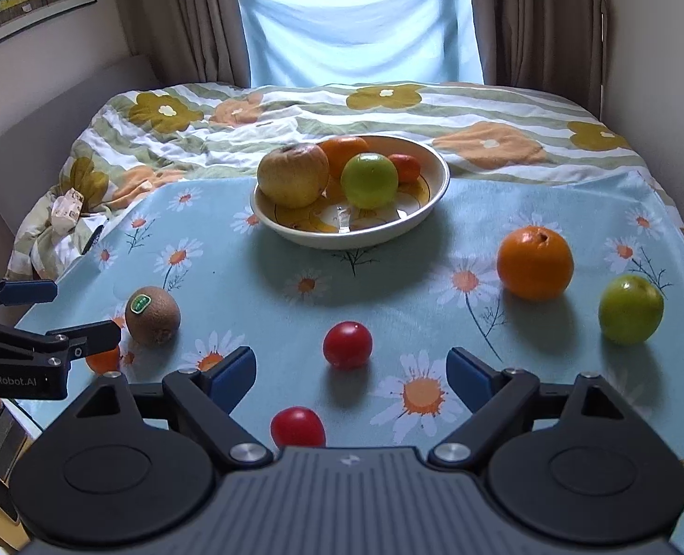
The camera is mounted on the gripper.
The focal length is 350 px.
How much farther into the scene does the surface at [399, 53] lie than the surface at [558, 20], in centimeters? 44.9 cm
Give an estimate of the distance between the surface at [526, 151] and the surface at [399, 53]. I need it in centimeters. 96.9 cm
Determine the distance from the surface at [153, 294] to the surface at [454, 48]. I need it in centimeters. 160.9 cm
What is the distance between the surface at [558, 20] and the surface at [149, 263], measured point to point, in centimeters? 157.8 cm
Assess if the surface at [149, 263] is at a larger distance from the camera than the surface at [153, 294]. yes
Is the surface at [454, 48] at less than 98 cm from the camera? no
